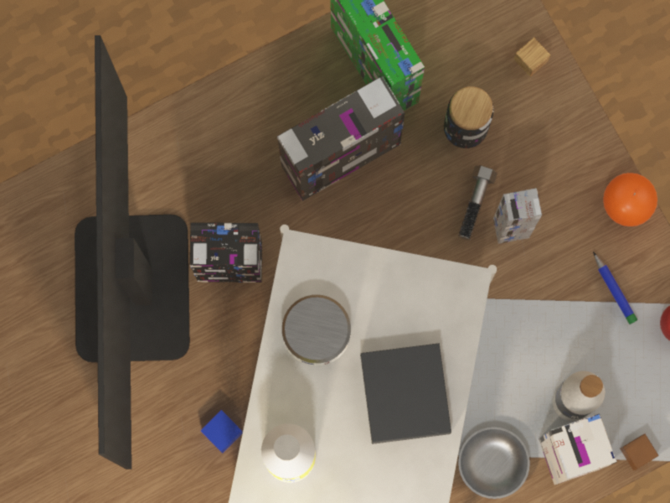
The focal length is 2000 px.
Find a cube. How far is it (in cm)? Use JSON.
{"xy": [222, 431], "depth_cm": 291.6}
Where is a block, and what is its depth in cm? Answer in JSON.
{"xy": [639, 452], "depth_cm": 291.2}
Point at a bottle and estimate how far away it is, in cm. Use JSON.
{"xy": [288, 453], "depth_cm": 228.8}
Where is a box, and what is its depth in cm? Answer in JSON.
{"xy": [517, 215], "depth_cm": 281.5}
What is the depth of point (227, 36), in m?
3.940
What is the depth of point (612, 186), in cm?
295.9
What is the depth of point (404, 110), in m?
3.037
